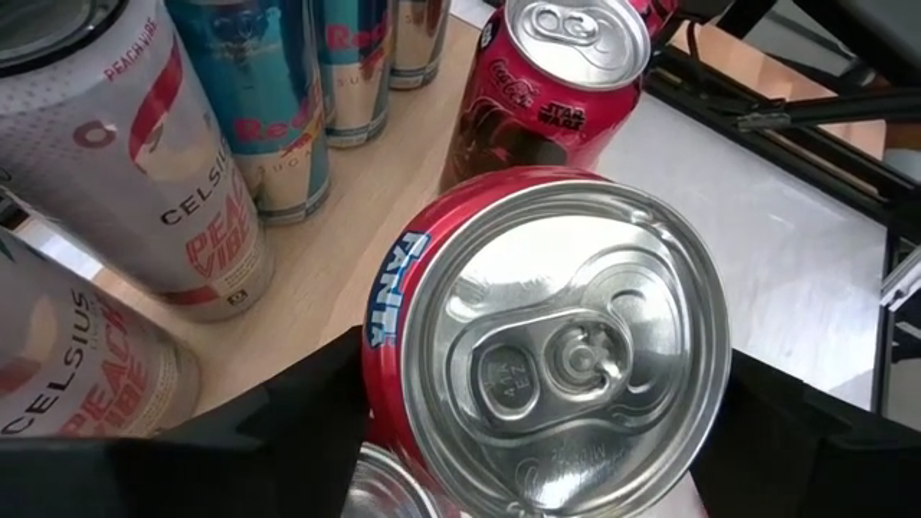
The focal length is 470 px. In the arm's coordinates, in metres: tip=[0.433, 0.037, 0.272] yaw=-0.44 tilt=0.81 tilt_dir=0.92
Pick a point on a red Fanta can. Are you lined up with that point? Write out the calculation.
Red Fanta can: pixel (569, 361)
Where the gripper would land if lowered vertically: (507, 344)
Error right in the image ≈ -0.002 m
Error up in the image ≈ -0.013 m
Image right, in the arm's axes = (cos(yaw), sin(yaw)) = (cos(-0.44), sin(-0.44)) = (0.905, -0.426)
Image up, in the arm's axes = (-sin(yaw), cos(yaw)) = (0.426, 0.905)
Move = error right × image right + error up × image up = -0.002 × (0.905, -0.426) + (-0.013) × (0.426, 0.905) = (-0.007, -0.011) m
New position = tip + move = (0.433, 0.037) + (-0.007, -0.011) = (0.426, 0.026) m
Distance to move = √((-0.007)² + (-0.011)²) = 0.013 m
Lined up (within 0.02 m)? 0.013 < 0.02, so yes
